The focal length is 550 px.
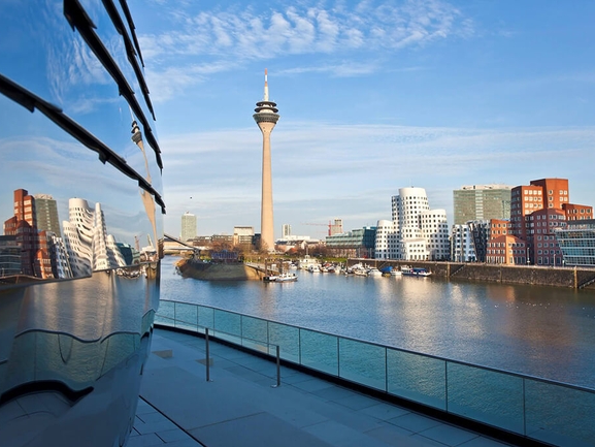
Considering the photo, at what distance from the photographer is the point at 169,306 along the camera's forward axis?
52.0ft

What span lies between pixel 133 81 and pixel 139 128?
252 millimetres

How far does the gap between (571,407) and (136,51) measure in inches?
262

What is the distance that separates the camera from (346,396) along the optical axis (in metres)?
9.22

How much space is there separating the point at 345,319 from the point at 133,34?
35.4 metres

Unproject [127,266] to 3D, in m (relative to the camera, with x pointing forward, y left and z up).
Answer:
(2.19, 0.67, -0.17)

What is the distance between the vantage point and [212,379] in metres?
9.64

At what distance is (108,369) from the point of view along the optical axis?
195cm

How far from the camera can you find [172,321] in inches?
612

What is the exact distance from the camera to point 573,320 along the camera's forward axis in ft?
122

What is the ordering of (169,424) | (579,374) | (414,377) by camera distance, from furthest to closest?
(579,374), (414,377), (169,424)

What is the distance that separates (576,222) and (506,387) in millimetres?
76265

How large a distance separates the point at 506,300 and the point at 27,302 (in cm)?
5266

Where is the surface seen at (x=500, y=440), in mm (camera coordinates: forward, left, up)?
(7345, -2687, -2866)

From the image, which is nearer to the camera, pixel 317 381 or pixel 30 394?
pixel 30 394

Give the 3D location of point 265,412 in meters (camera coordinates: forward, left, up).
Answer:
(7.47, 0.43, -2.55)

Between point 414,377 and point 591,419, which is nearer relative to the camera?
point 591,419

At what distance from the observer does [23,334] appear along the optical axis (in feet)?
4.03

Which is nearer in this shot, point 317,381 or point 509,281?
point 317,381

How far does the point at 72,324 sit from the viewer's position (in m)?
1.52

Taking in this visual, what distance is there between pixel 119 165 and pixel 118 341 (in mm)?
659

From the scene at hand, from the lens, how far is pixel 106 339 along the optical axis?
190 cm

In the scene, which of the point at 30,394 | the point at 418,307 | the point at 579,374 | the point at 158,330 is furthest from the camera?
the point at 418,307
